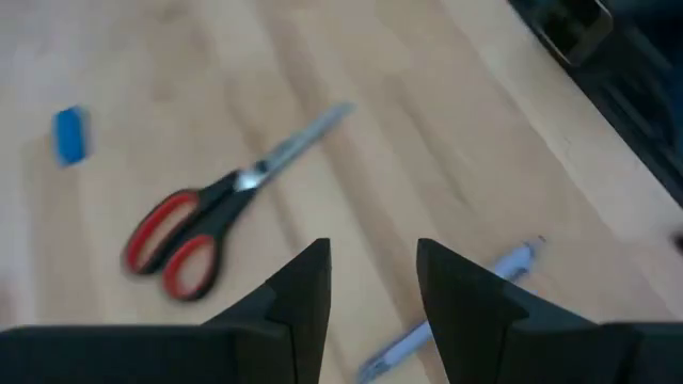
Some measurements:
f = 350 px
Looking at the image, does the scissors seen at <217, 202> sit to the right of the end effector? No
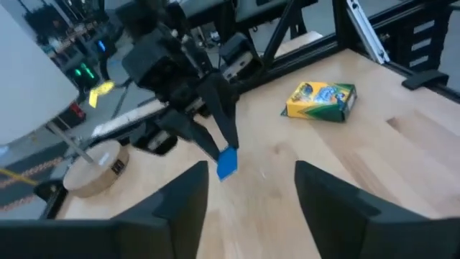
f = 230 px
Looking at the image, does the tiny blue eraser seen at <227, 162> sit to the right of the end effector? No
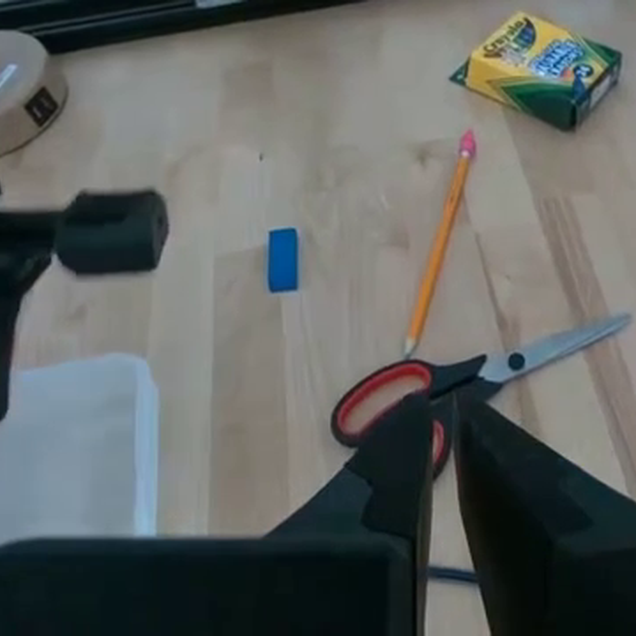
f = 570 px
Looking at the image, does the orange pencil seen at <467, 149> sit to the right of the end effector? Yes
